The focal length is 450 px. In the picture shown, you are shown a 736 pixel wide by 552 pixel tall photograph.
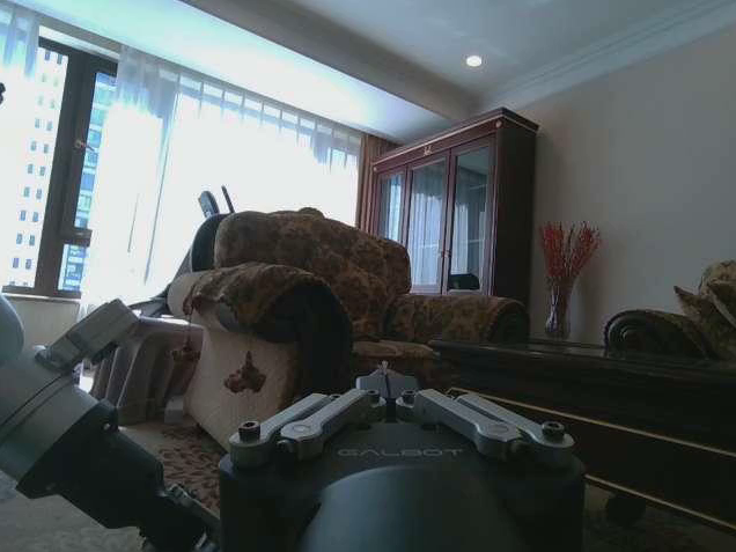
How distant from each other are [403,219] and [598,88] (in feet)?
5.63

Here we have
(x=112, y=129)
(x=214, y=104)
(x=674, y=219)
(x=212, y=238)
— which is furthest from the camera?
(x=214, y=104)

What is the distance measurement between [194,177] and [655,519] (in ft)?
11.36

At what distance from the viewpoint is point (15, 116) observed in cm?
293.7

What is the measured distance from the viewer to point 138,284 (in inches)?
129.70

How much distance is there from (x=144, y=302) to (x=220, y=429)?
1393mm

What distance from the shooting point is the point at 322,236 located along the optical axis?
204.7 centimetres

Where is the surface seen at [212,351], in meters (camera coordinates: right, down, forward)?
(-0.582, 0.282, 1.679)

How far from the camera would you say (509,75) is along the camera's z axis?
11.719 ft

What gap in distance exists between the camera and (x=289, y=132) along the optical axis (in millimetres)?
3999

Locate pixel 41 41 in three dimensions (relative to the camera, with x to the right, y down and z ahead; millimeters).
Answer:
(-2257, -1624, 3081)

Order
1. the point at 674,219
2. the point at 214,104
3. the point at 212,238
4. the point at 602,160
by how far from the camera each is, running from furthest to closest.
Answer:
the point at 214,104 → the point at 602,160 → the point at 674,219 → the point at 212,238

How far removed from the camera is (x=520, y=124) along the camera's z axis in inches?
129.46

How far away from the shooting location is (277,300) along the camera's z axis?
119.1 centimetres

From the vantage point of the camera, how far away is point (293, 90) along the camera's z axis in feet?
11.99

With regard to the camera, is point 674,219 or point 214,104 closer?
point 674,219

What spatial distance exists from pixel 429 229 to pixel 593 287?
131.6 cm

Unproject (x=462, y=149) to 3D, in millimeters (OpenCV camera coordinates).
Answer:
(719, -963, 3468)

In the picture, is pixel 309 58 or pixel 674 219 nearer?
pixel 674 219

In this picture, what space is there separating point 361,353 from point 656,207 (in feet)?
7.39

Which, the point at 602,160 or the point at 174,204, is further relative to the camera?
the point at 174,204

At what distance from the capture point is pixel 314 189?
13.543ft

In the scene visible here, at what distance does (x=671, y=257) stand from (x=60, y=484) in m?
3.00
